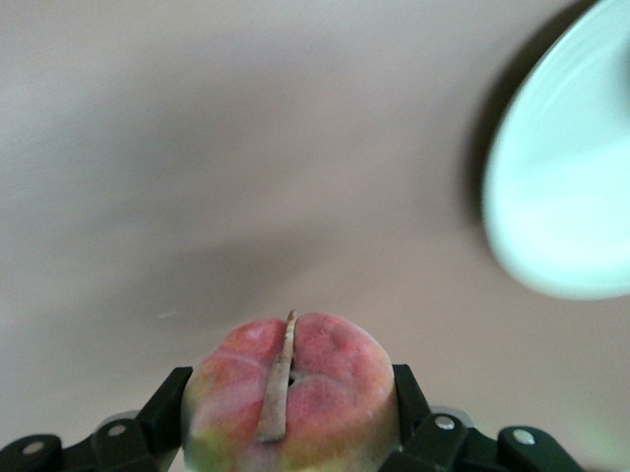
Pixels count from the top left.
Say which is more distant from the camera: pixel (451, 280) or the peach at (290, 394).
Pixel (451, 280) sits farther back.
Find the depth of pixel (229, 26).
Close to 8.5 in.
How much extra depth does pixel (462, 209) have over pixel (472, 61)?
Just about 1.9 in.
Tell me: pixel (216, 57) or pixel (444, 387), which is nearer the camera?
Pixel (216, 57) is closer to the camera.
